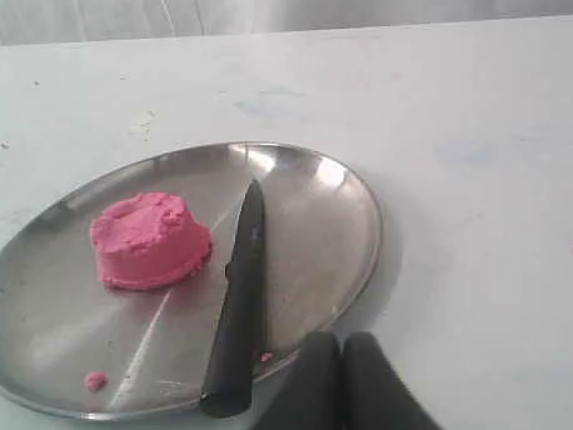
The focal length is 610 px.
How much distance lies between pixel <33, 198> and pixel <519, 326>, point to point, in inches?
Roughly 15.6 inches in a straight line.
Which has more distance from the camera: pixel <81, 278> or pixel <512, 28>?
Pixel <512, 28> sits farther back.
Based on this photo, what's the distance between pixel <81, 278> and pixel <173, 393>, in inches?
approx 5.1 inches
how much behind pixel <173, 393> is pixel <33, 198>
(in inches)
About 8.3 inches further away.
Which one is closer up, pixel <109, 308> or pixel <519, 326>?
Pixel <519, 326> is nearer.
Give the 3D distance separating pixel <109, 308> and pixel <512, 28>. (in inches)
20.2 inches or so.
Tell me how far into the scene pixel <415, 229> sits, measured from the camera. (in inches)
Close to 15.7 inches.
